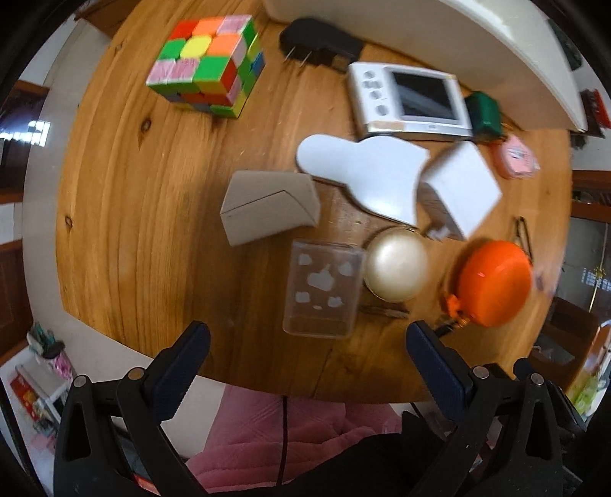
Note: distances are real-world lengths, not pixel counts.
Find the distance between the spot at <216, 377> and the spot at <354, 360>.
Estimated: 14.2 centimeters.
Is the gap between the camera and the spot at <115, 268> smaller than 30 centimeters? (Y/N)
Y
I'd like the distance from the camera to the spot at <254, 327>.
I'd say 19.7 centimeters.
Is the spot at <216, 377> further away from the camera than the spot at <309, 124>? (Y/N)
Y
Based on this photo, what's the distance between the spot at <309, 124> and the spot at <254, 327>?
That's roughly 17.7 centimeters.
